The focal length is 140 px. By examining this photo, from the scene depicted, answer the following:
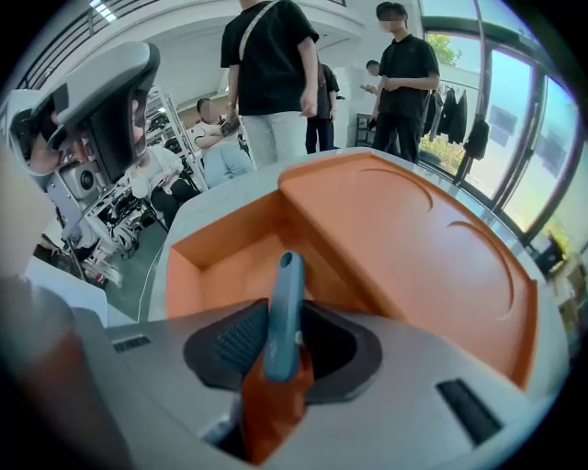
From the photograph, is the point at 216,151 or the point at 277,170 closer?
the point at 277,170

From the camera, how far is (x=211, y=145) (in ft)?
3.427

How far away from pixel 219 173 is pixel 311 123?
1.286 meters

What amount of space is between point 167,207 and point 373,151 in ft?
4.364

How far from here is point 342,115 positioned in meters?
1.973

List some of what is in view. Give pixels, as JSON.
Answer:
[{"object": "blue-grey utility knife", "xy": [286, 307]}]

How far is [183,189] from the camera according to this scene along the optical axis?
92.5 cm

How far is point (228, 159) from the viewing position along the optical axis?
106.5cm

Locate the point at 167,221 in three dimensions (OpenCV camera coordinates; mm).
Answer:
(-999, -106, 933)

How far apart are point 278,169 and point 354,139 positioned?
9.418ft

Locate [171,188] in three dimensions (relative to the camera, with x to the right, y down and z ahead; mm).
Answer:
(-965, -380, 914)

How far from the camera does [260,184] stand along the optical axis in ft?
0.948

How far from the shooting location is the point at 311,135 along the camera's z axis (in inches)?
61.16

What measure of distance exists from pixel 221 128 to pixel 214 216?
4.243 feet

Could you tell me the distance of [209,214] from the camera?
0.794 feet

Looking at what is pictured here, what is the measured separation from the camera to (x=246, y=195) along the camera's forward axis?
0.864ft
